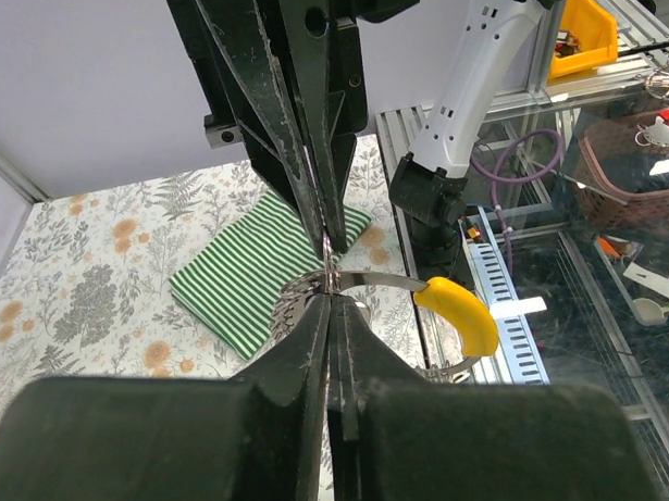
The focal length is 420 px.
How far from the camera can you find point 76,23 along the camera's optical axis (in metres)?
0.65

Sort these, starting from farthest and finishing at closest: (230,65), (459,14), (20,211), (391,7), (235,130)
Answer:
(20,211), (459,14), (391,7), (235,130), (230,65)

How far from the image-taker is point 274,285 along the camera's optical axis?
0.62 m

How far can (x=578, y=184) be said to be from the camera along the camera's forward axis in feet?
2.10

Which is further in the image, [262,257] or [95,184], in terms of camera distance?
[95,184]

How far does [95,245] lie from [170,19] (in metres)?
0.40

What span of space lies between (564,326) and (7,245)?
96.7 cm

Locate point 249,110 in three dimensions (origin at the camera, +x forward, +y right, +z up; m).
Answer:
(0.178, -0.036, 0.059)

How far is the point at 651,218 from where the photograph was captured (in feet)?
1.91

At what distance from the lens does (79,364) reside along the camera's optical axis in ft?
2.01

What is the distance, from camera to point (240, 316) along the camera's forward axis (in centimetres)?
59.7

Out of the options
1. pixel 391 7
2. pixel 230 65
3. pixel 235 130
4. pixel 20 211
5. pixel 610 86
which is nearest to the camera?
pixel 230 65

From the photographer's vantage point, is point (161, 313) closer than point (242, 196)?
Yes

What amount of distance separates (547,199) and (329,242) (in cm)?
58.6

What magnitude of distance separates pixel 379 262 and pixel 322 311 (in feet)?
1.66

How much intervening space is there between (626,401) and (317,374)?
515 mm

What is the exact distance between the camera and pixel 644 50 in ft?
2.63

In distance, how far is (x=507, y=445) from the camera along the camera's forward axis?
0.03 m

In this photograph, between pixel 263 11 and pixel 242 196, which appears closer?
pixel 263 11

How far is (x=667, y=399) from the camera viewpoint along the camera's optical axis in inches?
17.65

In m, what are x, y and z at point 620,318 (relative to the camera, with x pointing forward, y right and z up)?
(0.508, 0.350, -0.084)

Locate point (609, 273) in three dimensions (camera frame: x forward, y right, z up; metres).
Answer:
(0.546, 0.361, -0.030)

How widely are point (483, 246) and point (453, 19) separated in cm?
38.6
